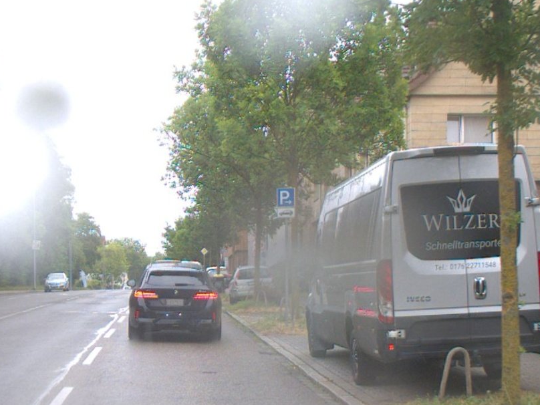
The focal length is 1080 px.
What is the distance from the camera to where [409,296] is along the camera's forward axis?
39.3 feet

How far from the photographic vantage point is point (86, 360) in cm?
1652

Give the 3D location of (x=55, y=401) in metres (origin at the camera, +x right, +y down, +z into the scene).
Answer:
(-2.37, 2.10, 11.72)

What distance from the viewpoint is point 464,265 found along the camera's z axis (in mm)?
12087

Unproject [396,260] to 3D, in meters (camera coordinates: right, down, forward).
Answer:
(1.37, 0.61, 11.91)

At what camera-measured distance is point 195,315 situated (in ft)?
67.8

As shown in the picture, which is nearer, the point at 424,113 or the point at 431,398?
the point at 431,398

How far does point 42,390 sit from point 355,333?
164 inches

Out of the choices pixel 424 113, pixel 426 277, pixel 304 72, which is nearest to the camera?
pixel 426 277

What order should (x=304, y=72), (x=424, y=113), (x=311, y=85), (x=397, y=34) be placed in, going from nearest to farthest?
(x=397, y=34), (x=304, y=72), (x=311, y=85), (x=424, y=113)

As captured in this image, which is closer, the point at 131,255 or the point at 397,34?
the point at 397,34

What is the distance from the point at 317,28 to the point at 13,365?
12067 mm

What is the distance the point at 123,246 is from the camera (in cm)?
2053

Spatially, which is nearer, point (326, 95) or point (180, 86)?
point (326, 95)

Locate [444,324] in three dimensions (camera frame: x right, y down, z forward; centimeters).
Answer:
(190, 128, 1196)

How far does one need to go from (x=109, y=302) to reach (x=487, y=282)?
10.1 metres

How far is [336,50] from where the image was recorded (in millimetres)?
25918

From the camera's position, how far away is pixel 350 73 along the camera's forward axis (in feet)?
86.8

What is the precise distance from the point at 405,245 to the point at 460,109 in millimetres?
25814

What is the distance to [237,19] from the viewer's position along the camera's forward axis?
26.4m

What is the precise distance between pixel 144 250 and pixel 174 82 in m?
17.8

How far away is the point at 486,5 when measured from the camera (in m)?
9.08

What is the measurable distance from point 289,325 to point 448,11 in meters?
15.8
